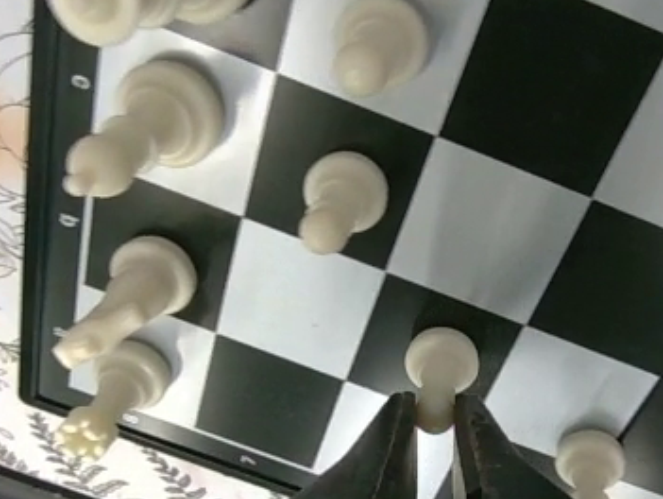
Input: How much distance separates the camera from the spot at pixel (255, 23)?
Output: 139 mm.
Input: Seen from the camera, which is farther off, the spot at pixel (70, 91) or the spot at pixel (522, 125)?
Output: The spot at pixel (70, 91).
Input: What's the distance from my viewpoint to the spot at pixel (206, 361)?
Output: 180 mm.
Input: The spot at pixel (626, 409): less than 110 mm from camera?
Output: No.
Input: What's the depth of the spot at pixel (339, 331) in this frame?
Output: 166 mm.
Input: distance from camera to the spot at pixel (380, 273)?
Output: 156 mm.
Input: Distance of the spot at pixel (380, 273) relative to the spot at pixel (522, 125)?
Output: 43 mm.
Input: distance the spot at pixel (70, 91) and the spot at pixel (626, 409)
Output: 133 mm.
